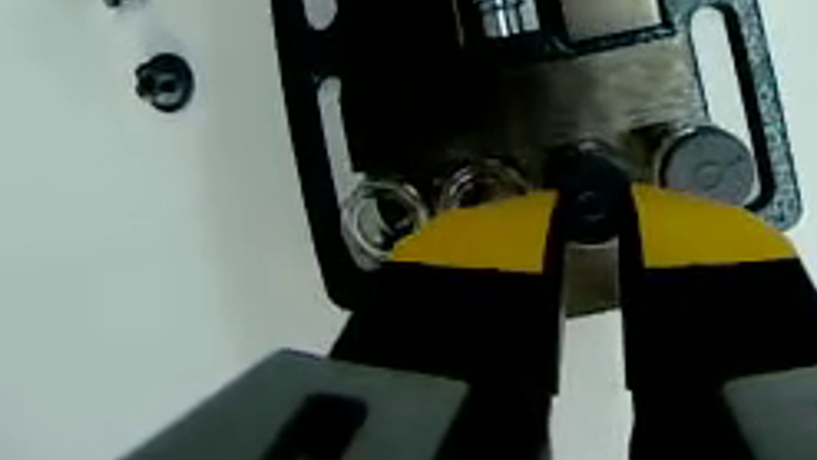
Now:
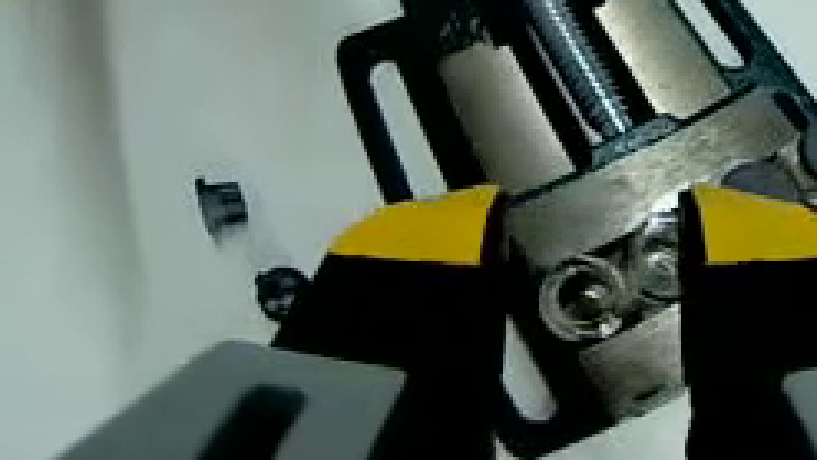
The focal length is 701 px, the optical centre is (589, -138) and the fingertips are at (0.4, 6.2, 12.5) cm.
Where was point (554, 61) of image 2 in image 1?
out of view
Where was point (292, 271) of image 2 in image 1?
[177, 62]
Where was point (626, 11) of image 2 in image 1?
out of view
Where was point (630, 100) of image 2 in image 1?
out of view
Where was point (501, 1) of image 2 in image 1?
out of view
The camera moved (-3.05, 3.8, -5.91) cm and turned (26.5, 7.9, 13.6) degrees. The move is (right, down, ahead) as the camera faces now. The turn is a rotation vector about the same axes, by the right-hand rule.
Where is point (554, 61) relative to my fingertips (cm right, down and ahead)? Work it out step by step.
In image 1: out of view, so can't triangulate
Depth by eye ≈ 20.0 cm
Right of the camera ≈ -1.0 cm
Down from the camera ≈ 5.9 cm
Offset = (right, down, depth) − fingertips = (-1.0, 5.9, 20.0) − (0.4, 6.2, 12.5) = (-1.4, -0.3, 7.5) cm
Between the fingers? no
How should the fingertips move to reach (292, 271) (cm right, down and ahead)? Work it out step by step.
In image 1: (177, 62)
Lens distortion: large, but it has little effect on this depth
With the camera's turn undone = (177, 62) rotated by (-26.5, -7.9, -13.6) degrees = (-20, 736)
Disparity in y = 736 − 271 = 465 px
Pixels from centre = 736 − (-138) = 874 px
Depth = (focal length × move down − pixels from centre × move ahead) ÷ disparity = (701 × 3.8 − 874 × (-5.91)) ÷ 465 = (2663.8 − (-5165.34)) ÷ 465 = 7829.14 ÷ 465 = 16.8 cm
Right of the camera ≈ -8.8 cm
Down from the camera ≈ 12.1 cm
Offset = (right, down, depth) − fingertips = (-8.8, 12.1, 16.8) − (0.4, 6.2, 12.5) = (-9.2, 5.9, 4.3) cm
Between the fingers? no
